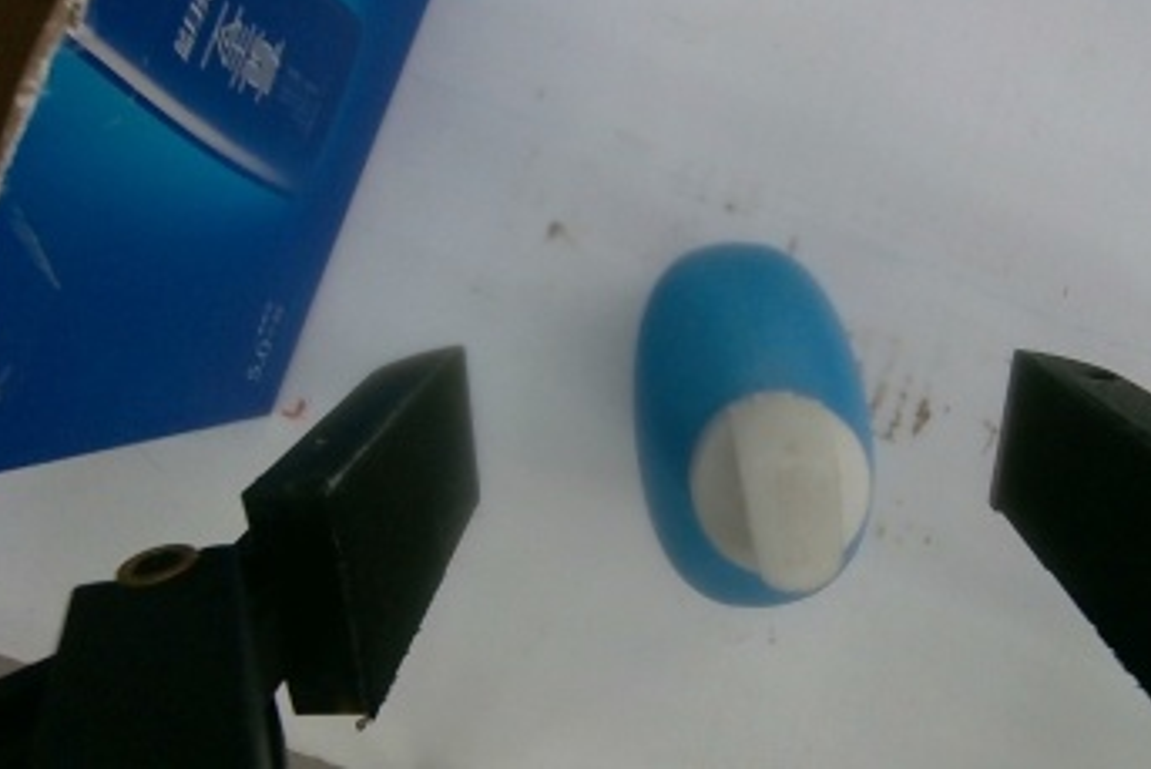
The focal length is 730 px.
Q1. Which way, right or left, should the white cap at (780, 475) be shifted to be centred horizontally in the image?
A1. left

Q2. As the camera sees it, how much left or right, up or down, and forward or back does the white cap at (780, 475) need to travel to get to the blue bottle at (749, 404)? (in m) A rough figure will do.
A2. left 0.00m / up 0.01m / forward 0.01m

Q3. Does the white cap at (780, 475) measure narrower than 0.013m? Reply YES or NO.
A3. NO

